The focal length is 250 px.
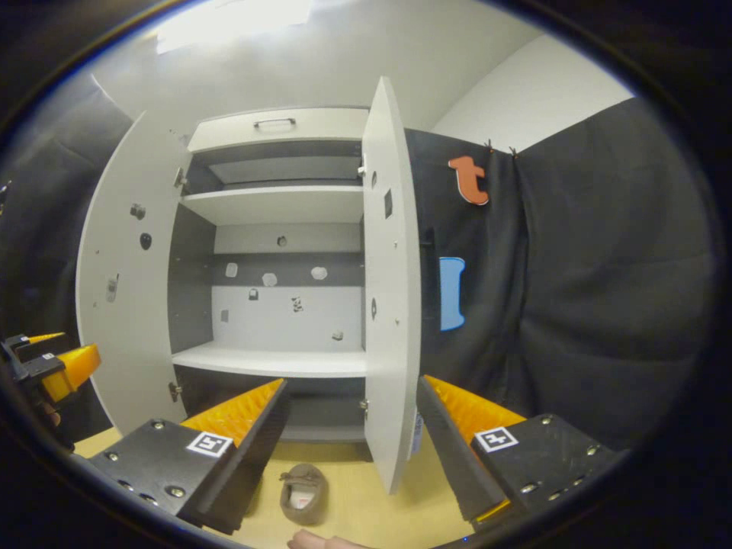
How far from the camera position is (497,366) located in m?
0.977

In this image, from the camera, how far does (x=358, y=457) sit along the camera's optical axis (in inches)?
18.82

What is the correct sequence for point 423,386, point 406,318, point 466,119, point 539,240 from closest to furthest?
point 423,386, point 406,318, point 539,240, point 466,119

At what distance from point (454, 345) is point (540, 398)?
55.1 centimetres

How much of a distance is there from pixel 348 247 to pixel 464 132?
1.603m

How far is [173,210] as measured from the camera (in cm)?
45.5

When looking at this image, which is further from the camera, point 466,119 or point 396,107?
point 466,119

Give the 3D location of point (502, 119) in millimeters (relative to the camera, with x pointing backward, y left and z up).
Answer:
(-1108, -924, 1161)

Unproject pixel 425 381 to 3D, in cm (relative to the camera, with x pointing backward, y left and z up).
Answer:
(-13.8, -3.8, -7.6)

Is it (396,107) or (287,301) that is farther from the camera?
(287,301)

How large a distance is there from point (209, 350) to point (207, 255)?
0.355 metres

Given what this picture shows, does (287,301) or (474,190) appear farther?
(474,190)

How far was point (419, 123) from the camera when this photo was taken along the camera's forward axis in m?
1.939

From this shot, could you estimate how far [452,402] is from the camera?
11.3 cm

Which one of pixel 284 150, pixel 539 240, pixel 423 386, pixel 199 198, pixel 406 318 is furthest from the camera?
pixel 539 240

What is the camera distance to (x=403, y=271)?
0.264 meters

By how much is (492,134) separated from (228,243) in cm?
171.7

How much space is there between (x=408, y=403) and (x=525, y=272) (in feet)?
3.542

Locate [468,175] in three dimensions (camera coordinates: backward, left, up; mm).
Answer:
(-986, -484, 522)

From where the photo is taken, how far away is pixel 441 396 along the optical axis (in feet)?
0.401

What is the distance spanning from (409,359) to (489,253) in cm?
92.5

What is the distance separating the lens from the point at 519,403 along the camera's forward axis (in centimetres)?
86.0

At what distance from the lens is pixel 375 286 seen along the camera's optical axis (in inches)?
16.38
